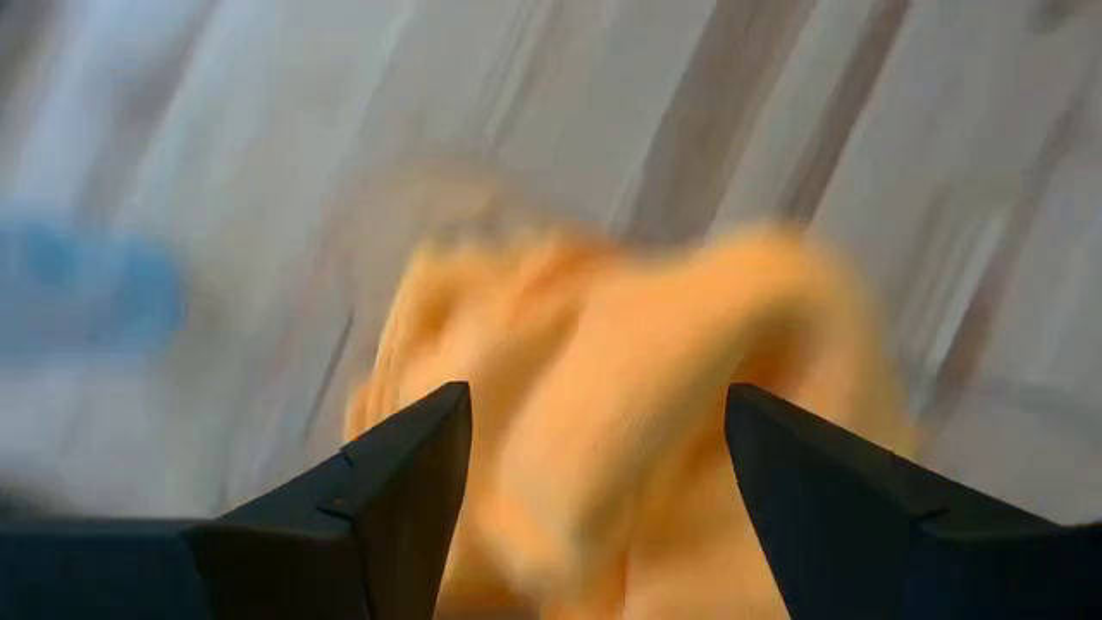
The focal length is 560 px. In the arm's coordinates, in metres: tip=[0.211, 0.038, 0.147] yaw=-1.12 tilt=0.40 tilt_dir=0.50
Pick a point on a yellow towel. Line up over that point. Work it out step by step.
Yellow towel: pixel (598, 338)
Going straight down, the gripper lands at: (584, 370)
Error right in the image ≈ 0.002 m
Error up in the image ≈ 0.015 m
Image right, in the arm's axes = (cos(yaw), sin(yaw)) = (cos(-1.12), sin(-1.12)) = (0.436, -0.900)
Image up, in the arm's axes = (-sin(yaw), cos(yaw)) = (0.900, 0.436)
Move = error right × image right + error up × image up = 0.002 × (0.436, -0.900) + 0.015 × (0.900, 0.436) = (0.014, 0.005) m
Goal = tip + move = (0.211, 0.038) + (0.014, 0.005) = (0.225, 0.043) m
Length of the move = √(0.014² + 0.005²) = 0.015 m
Lined up already (within 0.02 m)? 0.015 < 0.02, so yes
